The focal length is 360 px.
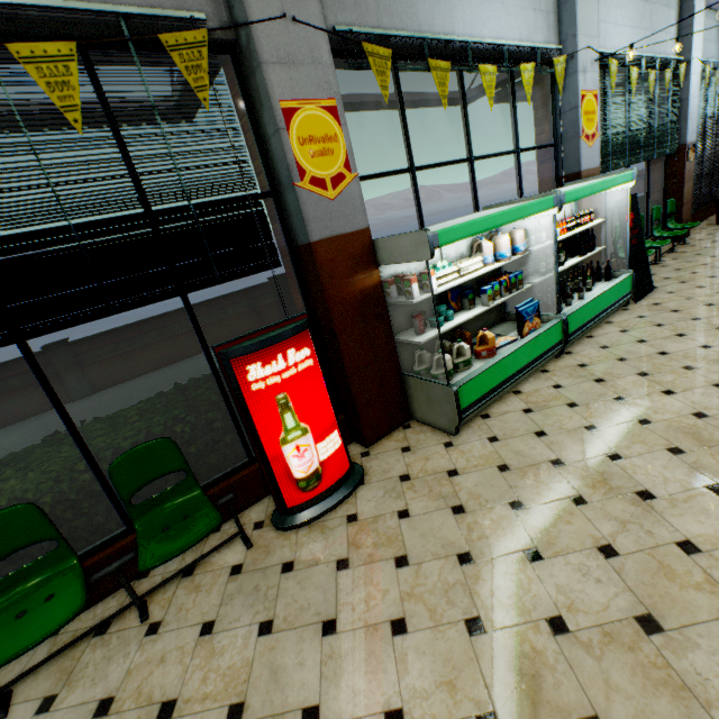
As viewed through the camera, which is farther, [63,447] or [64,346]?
[64,346]

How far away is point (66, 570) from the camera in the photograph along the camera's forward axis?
8.21 ft

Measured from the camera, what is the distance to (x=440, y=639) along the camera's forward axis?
6.71 ft

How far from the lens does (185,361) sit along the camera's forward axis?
415 inches

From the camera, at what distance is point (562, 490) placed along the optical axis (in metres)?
2.81

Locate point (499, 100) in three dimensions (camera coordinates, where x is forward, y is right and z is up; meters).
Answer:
(7.00, 2.72, 5.05)

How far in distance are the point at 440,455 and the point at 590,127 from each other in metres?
5.88

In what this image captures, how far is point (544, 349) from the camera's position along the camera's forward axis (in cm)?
448

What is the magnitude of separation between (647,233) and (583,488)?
28.6ft

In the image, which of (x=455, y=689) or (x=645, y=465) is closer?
(x=455, y=689)

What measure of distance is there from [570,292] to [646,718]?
15.5ft

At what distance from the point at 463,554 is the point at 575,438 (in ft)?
5.35

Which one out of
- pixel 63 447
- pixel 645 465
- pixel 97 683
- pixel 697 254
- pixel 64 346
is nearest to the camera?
pixel 97 683

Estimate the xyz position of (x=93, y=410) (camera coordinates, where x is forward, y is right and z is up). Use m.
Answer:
(8.18, -6.05, -1.16)

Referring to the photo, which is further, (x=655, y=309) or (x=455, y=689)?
(x=655, y=309)

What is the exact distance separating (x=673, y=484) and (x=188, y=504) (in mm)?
3683

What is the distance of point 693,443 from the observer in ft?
9.61

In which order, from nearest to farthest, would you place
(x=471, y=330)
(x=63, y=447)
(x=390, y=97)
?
1. (x=63, y=447)
2. (x=471, y=330)
3. (x=390, y=97)

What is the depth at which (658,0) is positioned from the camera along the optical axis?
7.01 meters

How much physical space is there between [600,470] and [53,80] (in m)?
4.60

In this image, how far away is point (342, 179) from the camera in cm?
332

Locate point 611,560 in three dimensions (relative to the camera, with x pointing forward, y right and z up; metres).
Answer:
(2.23, 1.56, -1.24)

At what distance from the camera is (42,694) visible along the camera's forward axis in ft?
7.56
